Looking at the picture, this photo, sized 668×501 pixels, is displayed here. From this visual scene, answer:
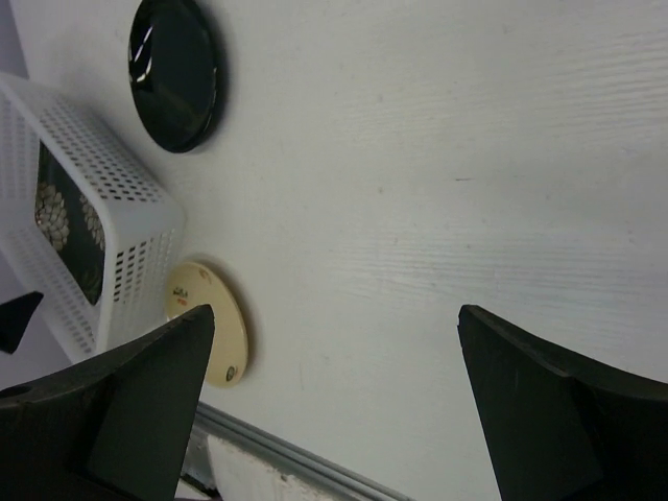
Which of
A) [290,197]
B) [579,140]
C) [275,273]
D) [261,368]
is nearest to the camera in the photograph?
[579,140]

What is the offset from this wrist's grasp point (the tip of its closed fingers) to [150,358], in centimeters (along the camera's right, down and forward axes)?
(-4.4, 0.3, -4.8)

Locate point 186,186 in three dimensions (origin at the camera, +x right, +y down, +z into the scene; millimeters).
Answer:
(-169, -74, 453)

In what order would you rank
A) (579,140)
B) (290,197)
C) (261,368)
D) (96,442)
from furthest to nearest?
(261,368) > (290,197) > (579,140) > (96,442)

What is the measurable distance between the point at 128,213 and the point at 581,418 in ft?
1.311

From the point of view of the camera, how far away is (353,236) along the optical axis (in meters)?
0.328

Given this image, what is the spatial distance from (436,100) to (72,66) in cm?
54.1

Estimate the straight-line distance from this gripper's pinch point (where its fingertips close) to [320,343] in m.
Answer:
0.236

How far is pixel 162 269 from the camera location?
0.472 m

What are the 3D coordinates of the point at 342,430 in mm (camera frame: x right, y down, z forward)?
(4, 166, 383)

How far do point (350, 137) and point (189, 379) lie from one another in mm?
230

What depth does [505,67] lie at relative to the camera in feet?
0.771

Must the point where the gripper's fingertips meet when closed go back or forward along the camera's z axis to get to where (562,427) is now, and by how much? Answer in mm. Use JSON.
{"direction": "back", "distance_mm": 67}

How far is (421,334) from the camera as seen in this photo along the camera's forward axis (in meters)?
0.308

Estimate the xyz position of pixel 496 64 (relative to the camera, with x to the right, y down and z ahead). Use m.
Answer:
(0.092, -0.111, 0.238)

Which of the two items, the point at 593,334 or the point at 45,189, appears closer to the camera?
the point at 593,334

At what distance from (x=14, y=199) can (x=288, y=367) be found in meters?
0.511

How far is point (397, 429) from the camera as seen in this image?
34.3 centimetres

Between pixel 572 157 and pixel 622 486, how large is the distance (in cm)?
20.0

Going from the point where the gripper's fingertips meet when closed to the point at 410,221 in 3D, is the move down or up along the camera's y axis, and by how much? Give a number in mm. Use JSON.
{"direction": "up", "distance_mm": 46}

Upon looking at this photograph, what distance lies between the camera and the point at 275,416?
1.460 ft

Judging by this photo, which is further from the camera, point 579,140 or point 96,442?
point 579,140

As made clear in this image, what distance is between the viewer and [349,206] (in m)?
0.324

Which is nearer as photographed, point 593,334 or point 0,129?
point 593,334

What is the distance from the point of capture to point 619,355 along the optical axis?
0.231m

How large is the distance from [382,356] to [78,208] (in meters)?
0.456

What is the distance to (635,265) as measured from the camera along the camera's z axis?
0.713 ft
